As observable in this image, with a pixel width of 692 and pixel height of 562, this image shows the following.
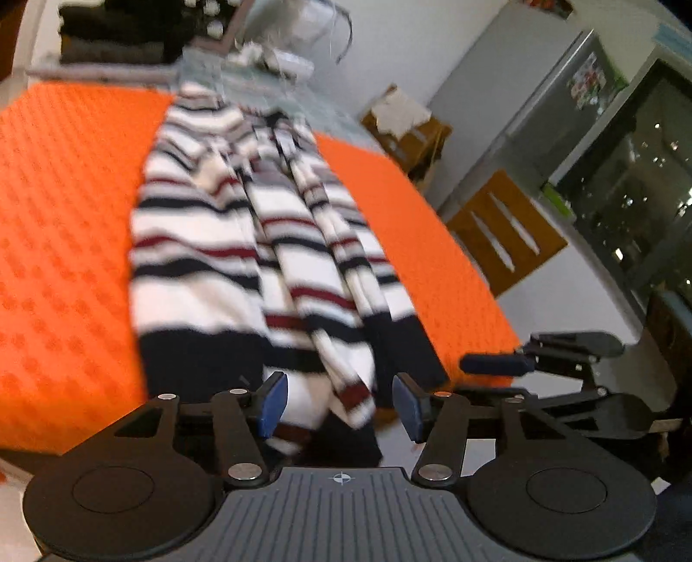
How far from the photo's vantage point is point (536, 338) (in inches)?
9.10

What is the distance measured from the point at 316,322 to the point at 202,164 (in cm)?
21.0

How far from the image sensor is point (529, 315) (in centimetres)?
160.4

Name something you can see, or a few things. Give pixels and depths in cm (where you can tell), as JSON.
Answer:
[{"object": "fridge", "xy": [562, 108], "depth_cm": 101.9}, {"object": "orange mat", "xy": [65, 216]}]

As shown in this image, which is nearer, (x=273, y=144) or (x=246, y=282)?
(x=246, y=282)

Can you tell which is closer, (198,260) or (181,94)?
(198,260)

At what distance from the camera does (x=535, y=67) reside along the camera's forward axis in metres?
0.933

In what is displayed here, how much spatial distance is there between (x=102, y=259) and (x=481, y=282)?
1.778 ft

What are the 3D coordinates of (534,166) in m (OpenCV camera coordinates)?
(0.960, -0.674, 1.308)

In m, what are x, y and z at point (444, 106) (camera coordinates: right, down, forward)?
(0.511, -0.969, 1.349)

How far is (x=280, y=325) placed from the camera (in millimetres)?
226

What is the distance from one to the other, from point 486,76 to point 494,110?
210mm

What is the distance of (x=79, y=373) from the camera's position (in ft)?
0.487

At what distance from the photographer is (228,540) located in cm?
4.1

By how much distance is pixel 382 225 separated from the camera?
0.463 m

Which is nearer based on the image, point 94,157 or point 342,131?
point 94,157

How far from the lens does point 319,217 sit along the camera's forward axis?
31.2 cm

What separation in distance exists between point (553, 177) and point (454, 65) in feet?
2.688
